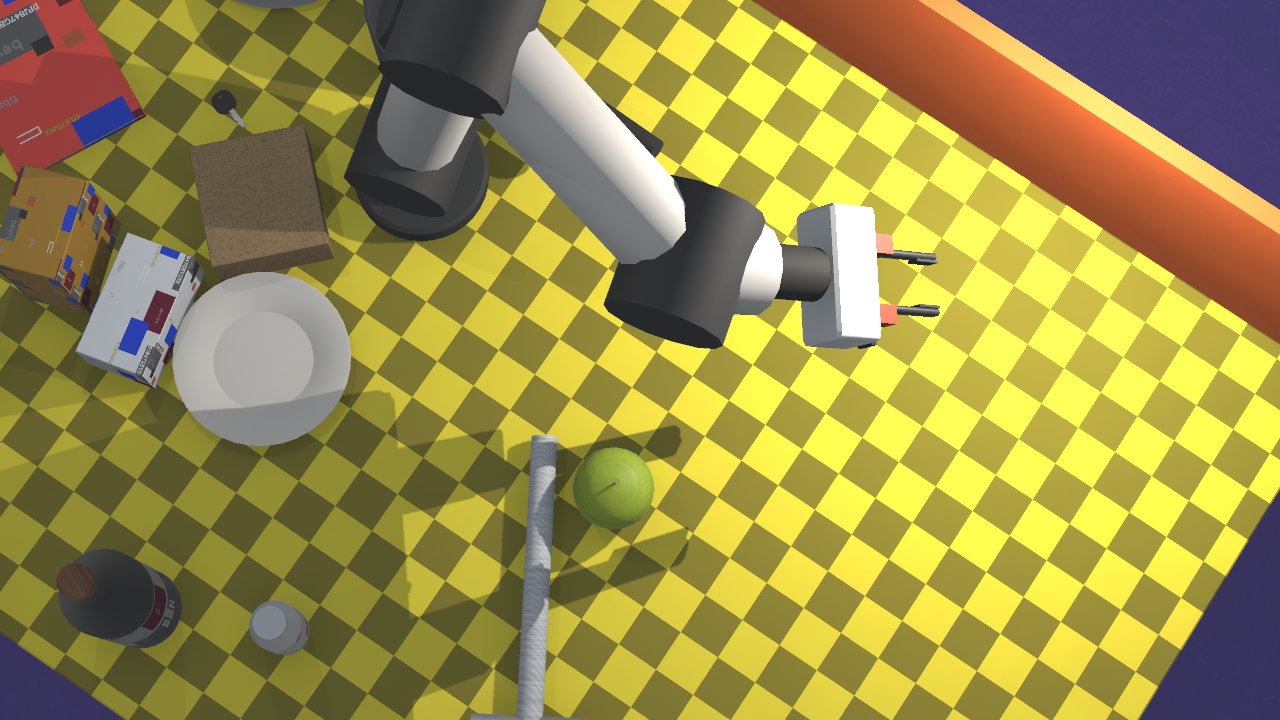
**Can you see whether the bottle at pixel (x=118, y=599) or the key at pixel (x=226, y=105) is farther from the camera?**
The key is farther.

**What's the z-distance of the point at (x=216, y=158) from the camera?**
Somewhere near 207 cm.

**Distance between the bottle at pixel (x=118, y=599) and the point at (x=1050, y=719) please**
Just about 88 cm.

